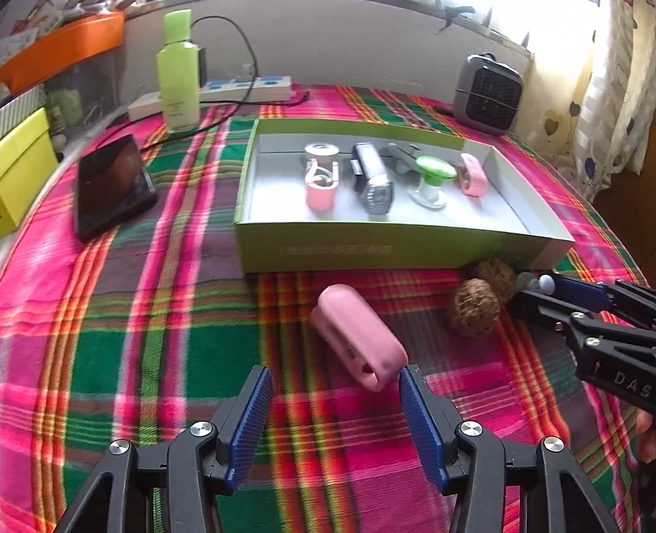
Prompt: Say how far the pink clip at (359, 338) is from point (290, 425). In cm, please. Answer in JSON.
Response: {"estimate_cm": 4.7}

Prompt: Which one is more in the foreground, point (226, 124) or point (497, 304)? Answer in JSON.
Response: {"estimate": "point (497, 304)"}

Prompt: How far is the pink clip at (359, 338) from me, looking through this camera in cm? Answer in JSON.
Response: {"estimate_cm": 11.5}

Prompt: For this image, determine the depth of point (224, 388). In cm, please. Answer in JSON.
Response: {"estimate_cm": 11.6}

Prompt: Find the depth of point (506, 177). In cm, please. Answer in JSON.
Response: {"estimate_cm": 24.5}

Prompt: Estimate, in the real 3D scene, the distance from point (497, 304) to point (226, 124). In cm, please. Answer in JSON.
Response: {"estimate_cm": 32.7}

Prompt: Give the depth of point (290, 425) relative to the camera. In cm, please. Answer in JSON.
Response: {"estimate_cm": 10.9}

